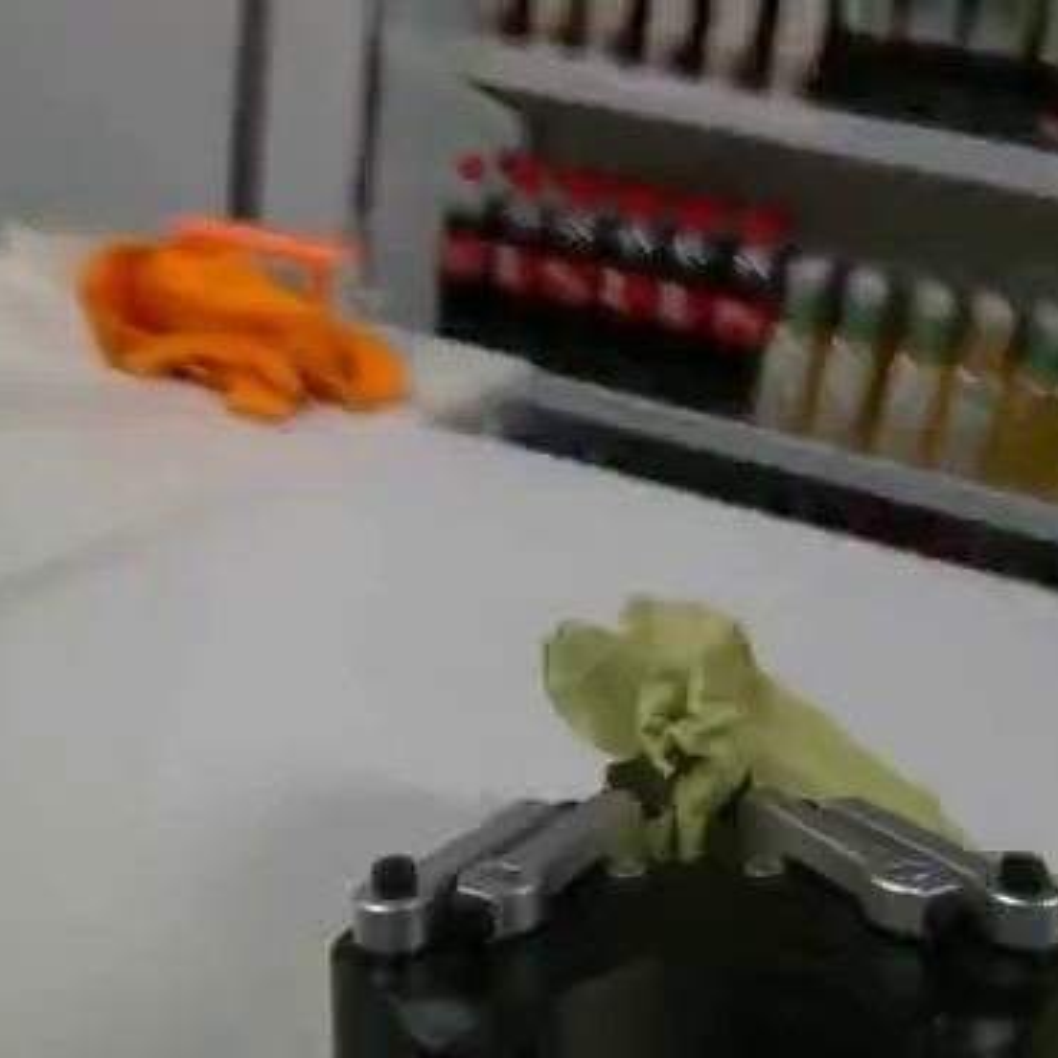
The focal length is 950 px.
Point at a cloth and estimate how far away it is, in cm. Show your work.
Location: (194, 317)
Edge pixels: (84, 272), (404, 392)
Size in the image = √((404 − 84)² + (392 − 272)²) = 342 px
True size ≈ 24.3 cm
Depth = focal length × true size ÷ size in the image = 950 × 24.3 ÷ 342 = 67.5 cm
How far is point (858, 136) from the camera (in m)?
1.014
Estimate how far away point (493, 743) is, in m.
0.338
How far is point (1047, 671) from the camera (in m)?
0.493
